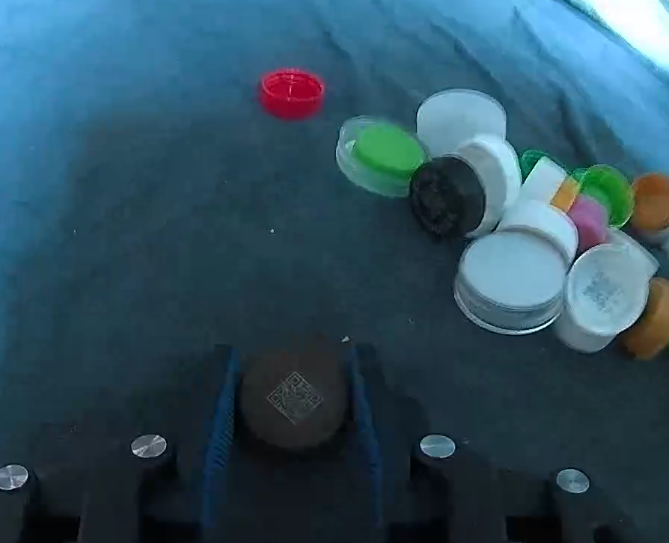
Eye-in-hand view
The depth of point (393, 365) is 13.4 centimeters.
Point (144, 528) lies at a distance from point (155, 466) of about 1.4 centimeters.
Looking through the camera, point (229, 155) is about 17.4 centimeters away.
The real-world distance between point (393, 365) and point (200, 90) is approximately 15.2 centimeters.
Measured in 3D, the distance from point (229, 155) to point (75, 114) is 7.8 centimeters.
